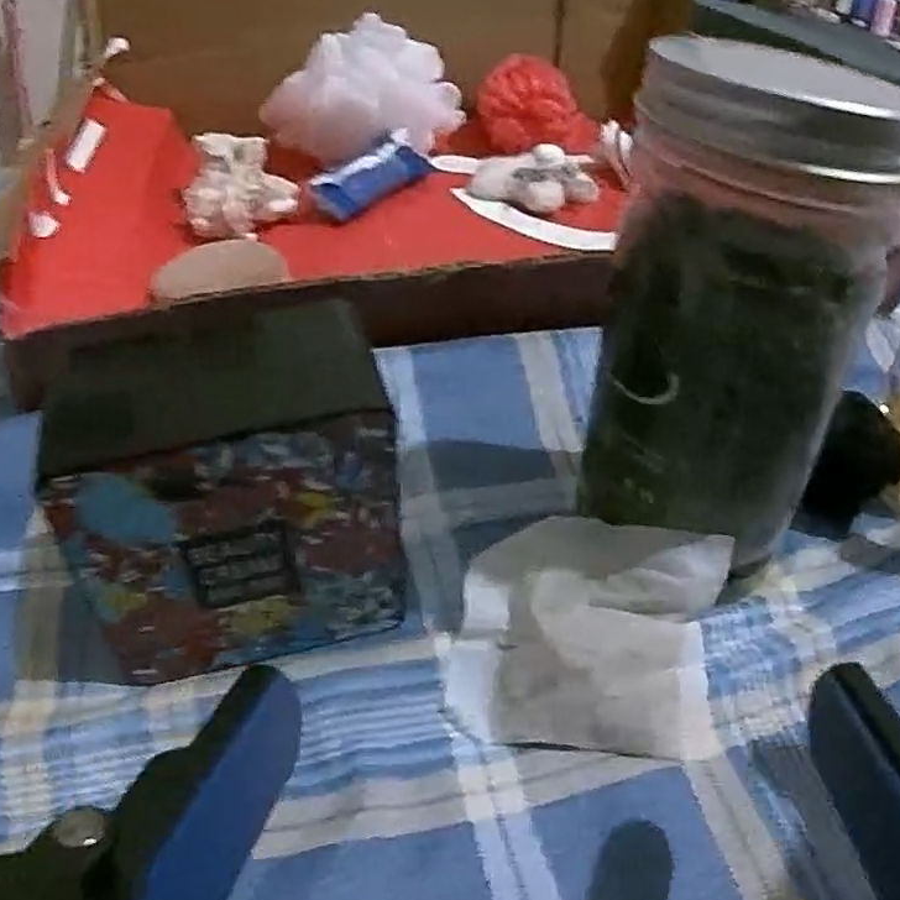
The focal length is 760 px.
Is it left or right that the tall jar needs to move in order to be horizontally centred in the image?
left
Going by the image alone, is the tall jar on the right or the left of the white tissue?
right
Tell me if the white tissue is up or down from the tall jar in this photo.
down
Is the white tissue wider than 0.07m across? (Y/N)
N
